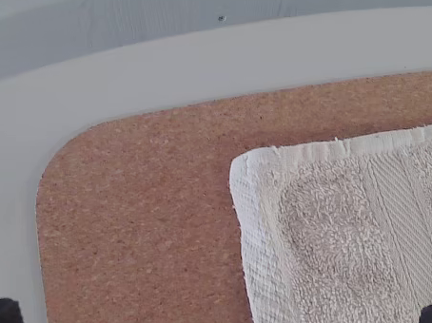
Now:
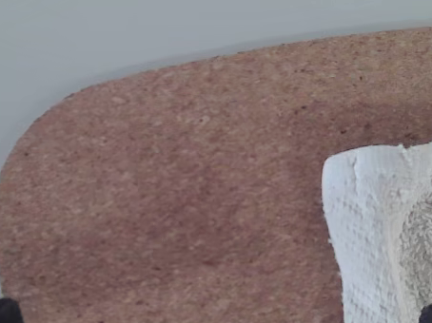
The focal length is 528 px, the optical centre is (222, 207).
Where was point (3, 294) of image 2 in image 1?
[38, 236]
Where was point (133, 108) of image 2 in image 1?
[126, 135]
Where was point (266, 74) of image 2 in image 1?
[203, 117]
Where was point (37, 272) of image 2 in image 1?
[61, 223]
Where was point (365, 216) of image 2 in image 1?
[253, 190]
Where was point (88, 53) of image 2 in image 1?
[102, 105]
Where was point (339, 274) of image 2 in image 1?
[239, 227]
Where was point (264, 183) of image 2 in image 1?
[196, 176]
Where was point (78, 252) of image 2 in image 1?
[87, 212]
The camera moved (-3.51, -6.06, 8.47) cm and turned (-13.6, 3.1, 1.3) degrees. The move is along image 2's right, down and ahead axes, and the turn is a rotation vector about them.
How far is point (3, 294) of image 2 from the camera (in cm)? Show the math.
Same point in image 1: (38, 236)
Lens distortion: too large to triangulate
Estimated depth ≈ 12.9 cm
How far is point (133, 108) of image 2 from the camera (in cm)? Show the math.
Same point in image 1: (126, 135)
Lens distortion: small
With the camera's turn undone = (126, 135) rotated by (13.6, -3.1, -1.3) degrees = (86, 1)
Disparity in y = 1 − 108 = -107 px
Pixels from centre = 1 − 207 = -206 px
Depth = (focal length × move down − pixels from centre × move ahead) / disparity = (528 × (-6.06) − (-206) × 8.47) / (-107) = (-3199.68 − (-1744.82)) / (-107) = -1454.86 / (-107) = 13.6 cm
